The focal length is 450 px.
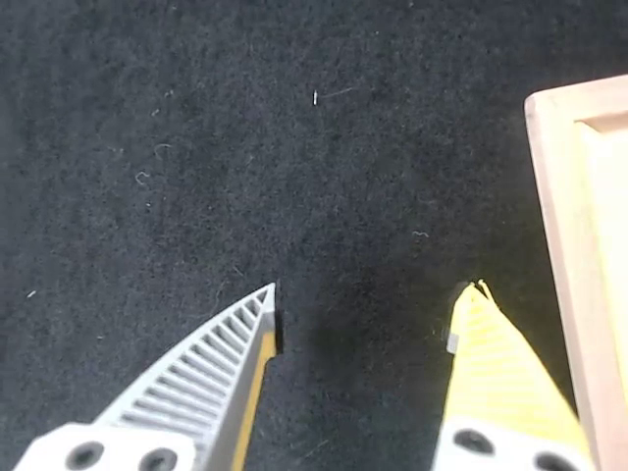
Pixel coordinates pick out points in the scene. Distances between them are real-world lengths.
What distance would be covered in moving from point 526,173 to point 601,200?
0.072ft

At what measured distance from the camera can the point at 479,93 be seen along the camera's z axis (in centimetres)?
13.6

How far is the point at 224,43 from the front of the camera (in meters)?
0.146

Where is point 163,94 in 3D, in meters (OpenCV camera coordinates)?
(-0.046, -0.045, 0.148)

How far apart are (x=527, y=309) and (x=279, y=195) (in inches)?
3.27

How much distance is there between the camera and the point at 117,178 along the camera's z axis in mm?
150

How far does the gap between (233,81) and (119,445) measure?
0.111 m

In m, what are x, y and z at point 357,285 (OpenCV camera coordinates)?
(0.017, 0.017, 0.140)

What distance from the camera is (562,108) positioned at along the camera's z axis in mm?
130

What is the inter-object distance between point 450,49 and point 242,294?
100 mm

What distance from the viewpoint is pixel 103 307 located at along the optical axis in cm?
15.0

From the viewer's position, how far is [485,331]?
10.6cm

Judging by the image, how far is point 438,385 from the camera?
0.448 ft

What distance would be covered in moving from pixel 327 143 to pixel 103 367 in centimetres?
10.5

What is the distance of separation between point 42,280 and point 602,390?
0.583 ft

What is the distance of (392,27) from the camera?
140mm

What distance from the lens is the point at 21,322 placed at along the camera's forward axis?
0.505 ft

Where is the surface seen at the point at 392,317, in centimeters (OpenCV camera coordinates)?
(2.8, 2.7, 13.9)
